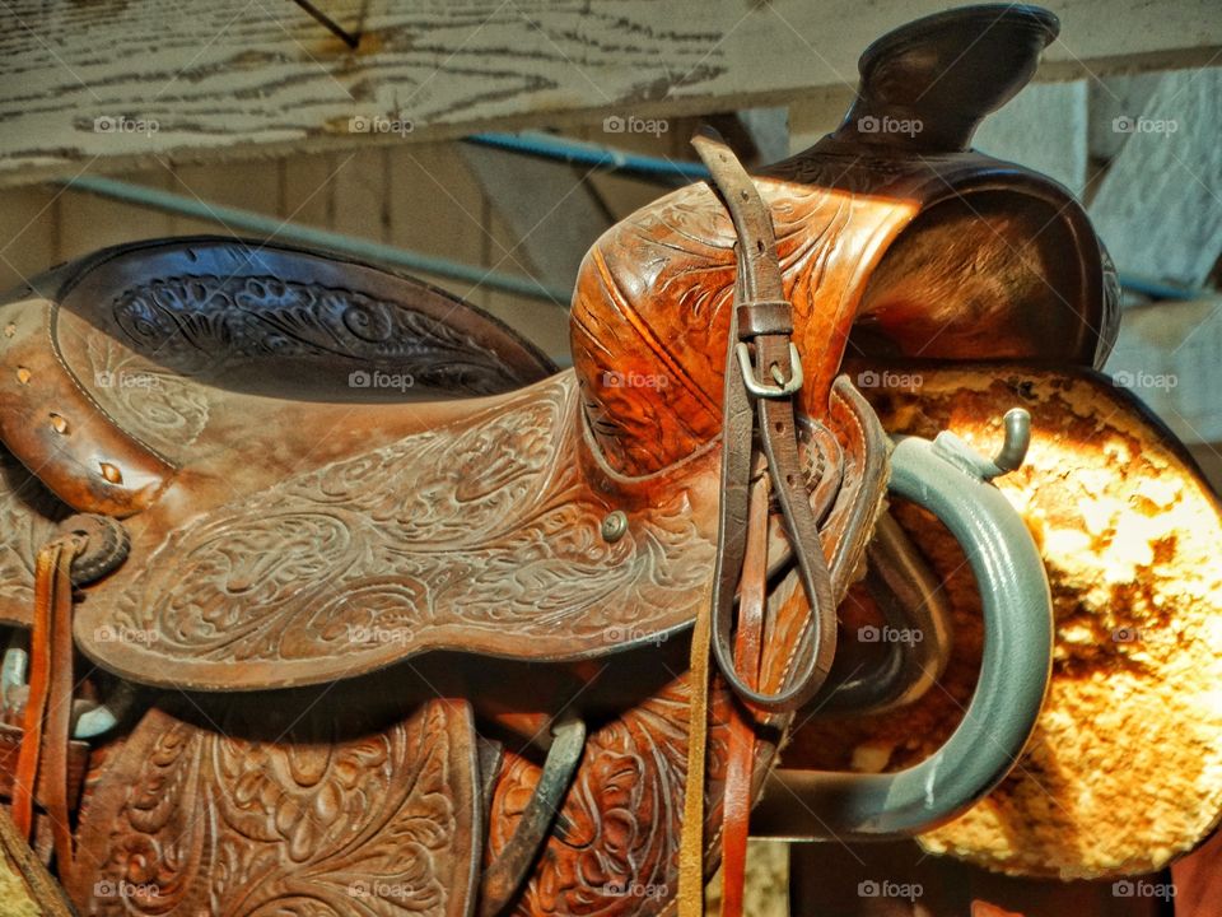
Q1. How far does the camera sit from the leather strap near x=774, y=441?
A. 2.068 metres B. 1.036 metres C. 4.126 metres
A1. B

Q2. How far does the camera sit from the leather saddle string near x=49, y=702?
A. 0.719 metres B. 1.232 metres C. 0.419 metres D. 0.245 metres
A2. B

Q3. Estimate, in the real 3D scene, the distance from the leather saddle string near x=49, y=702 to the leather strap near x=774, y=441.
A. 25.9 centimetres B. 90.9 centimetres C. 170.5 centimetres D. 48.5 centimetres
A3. D

